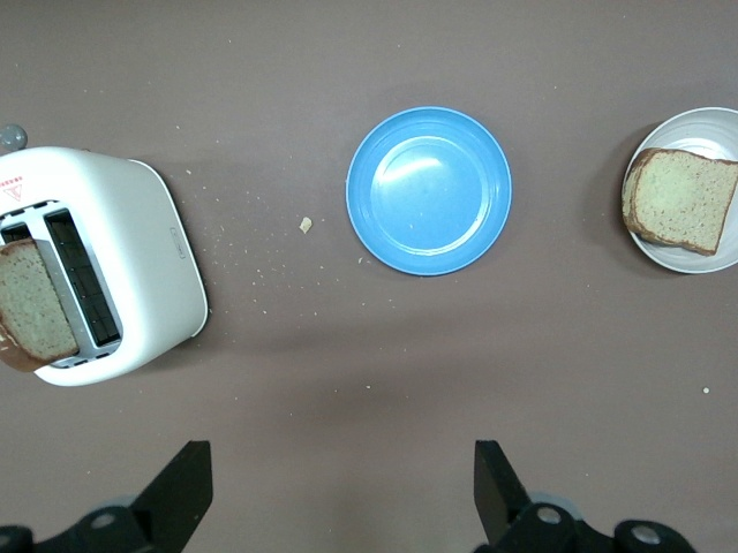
gripper line-up move for the blue plate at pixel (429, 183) - 0.079 meters to the right; 0.147 meters up.
the toaster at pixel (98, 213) from gripper fingertips - 0.358 meters.
axial distance tip to the blue plate - 0.394 meters.
